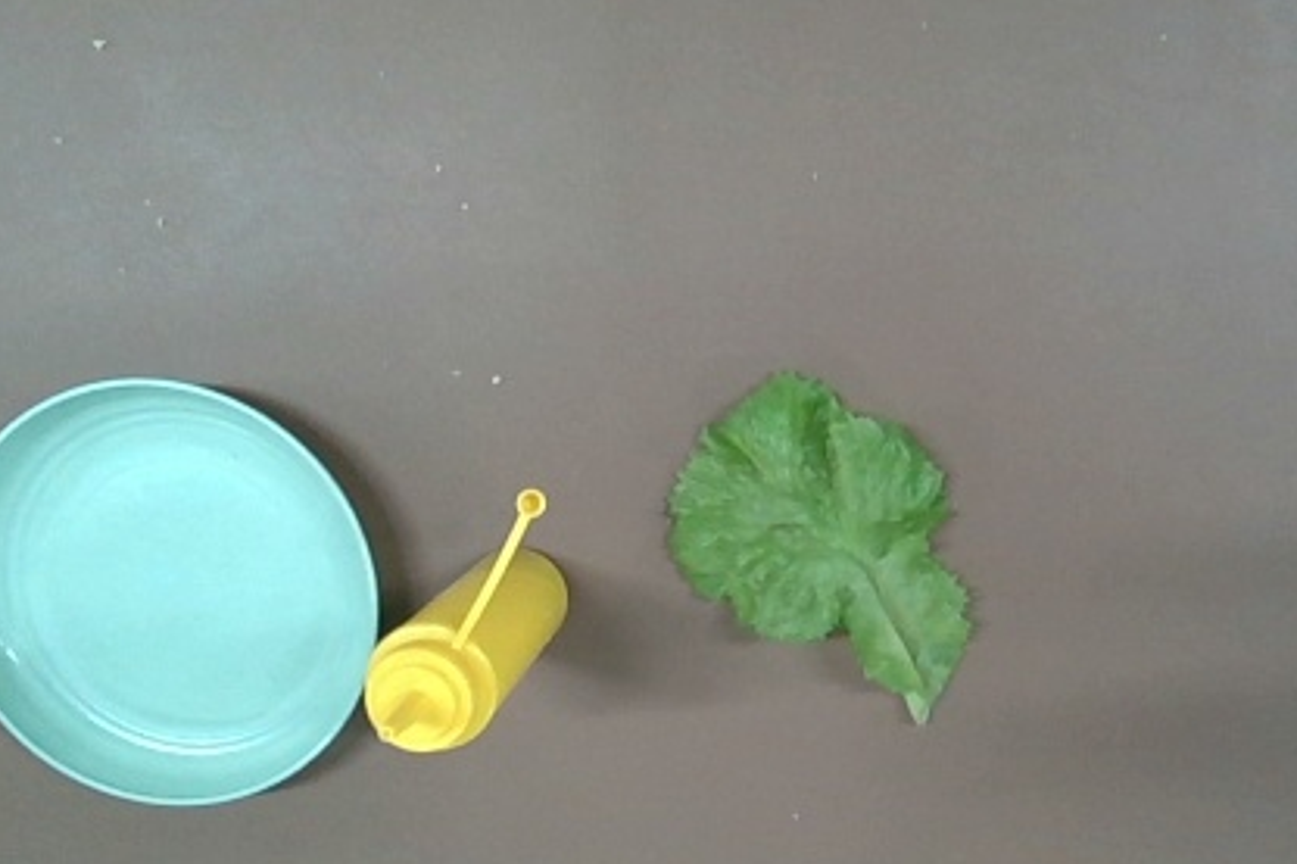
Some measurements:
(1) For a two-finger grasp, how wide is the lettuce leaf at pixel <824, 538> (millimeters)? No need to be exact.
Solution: roughly 145 millimeters
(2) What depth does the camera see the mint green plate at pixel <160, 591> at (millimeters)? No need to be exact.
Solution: 562 millimeters.
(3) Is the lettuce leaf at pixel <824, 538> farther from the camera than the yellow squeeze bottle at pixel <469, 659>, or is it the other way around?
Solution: My answer is the lettuce leaf.
